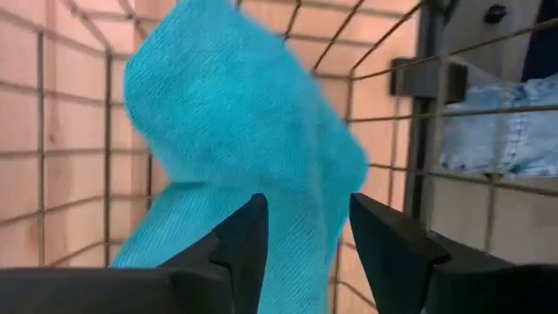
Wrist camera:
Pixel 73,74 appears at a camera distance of 16.4 cm.
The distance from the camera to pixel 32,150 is 16.4 cm.
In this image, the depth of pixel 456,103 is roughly 21.0 cm.
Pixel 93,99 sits 16.7 cm from the camera.
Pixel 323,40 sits 18.9 cm from the camera.
